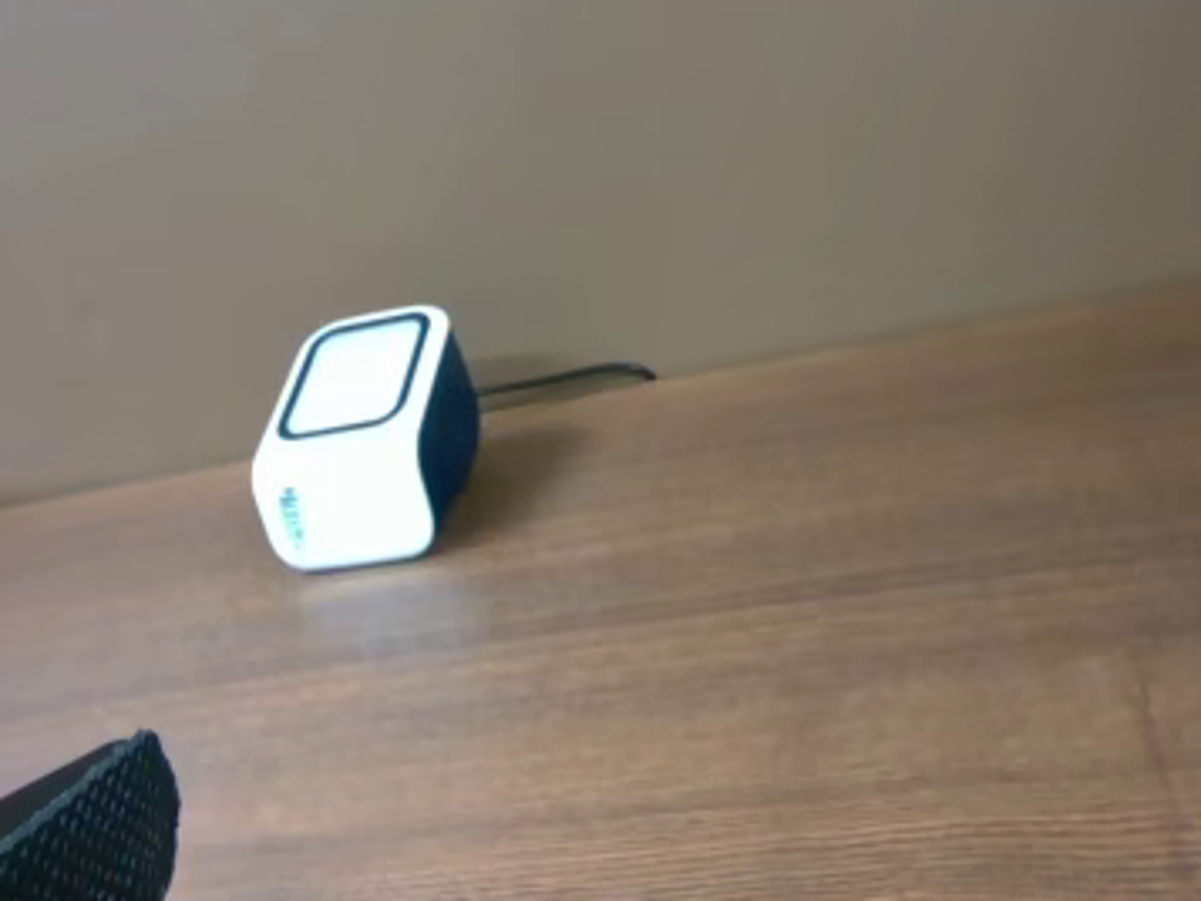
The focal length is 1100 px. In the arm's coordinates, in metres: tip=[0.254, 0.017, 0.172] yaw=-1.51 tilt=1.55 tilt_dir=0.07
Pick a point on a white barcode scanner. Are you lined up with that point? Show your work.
White barcode scanner: at (368, 438)
Going straight down, the gripper lands: below the picture
Offset right in the picture ≈ -0.194 m
Offset up in the picture ≈ 0.382 m
Picture right, in the arm's axes = (cos(yaw), sin(yaw)) = (cos(-1.51), sin(-1.51)) = (0.061, -0.998)
Picture up, in the arm's axes = (-sin(yaw), cos(yaw)) = (0.998, 0.061)
Move = offset right × picture right + offset up × picture up = -0.194 × (0.061, -0.998) + 0.382 × (0.998, 0.061) = (0.369, 0.217) m
Target = tip + move = (0.254, 0.017) + (0.369, 0.217) = (0.623, 0.234) m
Length of the move = √(0.369² + 0.217²) = 0.428 m
Lined up (within 0.02 m)? 0.428 ≥ 0.02, so no
